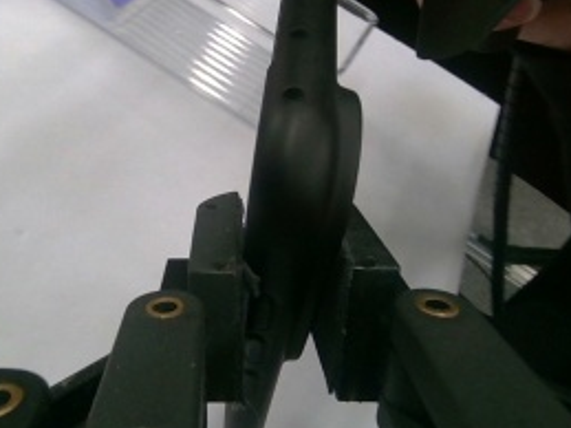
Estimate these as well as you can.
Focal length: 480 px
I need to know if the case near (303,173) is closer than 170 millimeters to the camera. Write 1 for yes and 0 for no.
1
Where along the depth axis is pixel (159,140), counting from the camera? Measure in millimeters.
312
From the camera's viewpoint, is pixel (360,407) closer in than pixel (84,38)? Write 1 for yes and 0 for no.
1
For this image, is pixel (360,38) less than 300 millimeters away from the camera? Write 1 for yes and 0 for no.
0
